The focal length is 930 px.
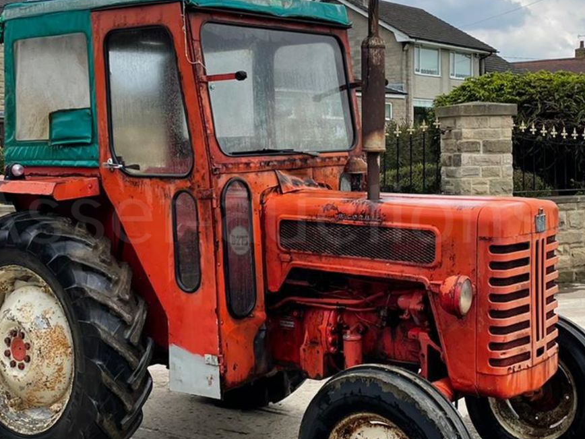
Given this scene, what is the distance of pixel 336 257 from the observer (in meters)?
4.07

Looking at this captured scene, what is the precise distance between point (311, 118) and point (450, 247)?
1272 mm

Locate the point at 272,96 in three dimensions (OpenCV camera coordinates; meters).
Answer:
(-0.09, -0.60, 4.56)

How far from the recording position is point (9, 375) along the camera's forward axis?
4.85m

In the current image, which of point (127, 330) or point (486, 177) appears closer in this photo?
point (127, 330)

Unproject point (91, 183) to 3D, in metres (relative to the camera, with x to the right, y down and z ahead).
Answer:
(-0.98, -0.18, 4.64)

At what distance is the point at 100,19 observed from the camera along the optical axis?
14.7 ft

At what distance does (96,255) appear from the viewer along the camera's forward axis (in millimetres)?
4397

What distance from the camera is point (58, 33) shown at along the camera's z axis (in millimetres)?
4728

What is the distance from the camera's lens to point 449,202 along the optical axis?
391 centimetres

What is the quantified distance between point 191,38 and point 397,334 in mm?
1612

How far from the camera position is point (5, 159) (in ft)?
16.3

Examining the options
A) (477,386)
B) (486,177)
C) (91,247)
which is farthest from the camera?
(486,177)

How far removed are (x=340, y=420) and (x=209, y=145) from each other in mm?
1351

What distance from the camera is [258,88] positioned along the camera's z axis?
449 cm

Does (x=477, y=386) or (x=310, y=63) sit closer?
(x=477, y=386)

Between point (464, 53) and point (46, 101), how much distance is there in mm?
37618

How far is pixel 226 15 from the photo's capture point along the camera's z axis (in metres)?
4.33

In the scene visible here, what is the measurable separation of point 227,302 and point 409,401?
3.88 feet

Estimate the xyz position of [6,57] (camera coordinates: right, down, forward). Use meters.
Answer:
(-1.53, -0.87, 5.07)

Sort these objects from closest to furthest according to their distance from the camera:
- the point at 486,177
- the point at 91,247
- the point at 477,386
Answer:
the point at 477,386, the point at 91,247, the point at 486,177

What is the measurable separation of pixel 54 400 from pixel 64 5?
197 centimetres

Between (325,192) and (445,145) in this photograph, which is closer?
(325,192)
